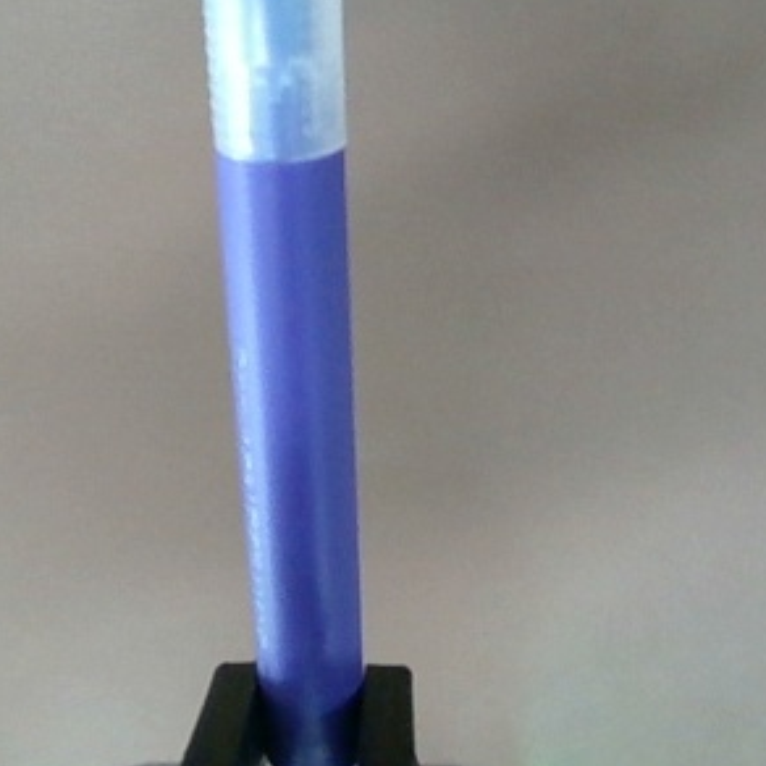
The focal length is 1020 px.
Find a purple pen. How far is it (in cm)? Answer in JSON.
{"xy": [300, 407], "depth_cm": 12.9}
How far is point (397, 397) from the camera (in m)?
0.45
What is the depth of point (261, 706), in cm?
15.1
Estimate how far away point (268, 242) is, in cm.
12.3
